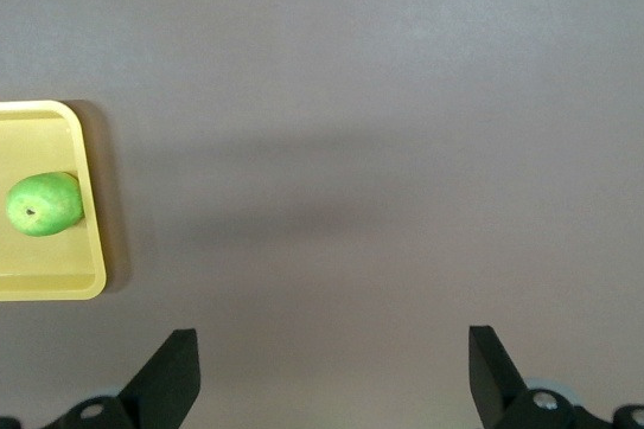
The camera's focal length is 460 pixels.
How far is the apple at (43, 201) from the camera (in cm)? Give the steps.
True size ≈ 7.5 cm
Opposite edges: (38, 174), (49, 235)
Apparent size = √((49 − 38)² + (235 − 174)²) = 62 px
Depth = focal length × true size ÷ apparent size = 460 × 7.5 ÷ 62 = 55.6 cm
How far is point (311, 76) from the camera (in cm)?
55.1
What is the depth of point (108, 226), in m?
0.612
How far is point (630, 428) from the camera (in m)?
0.094
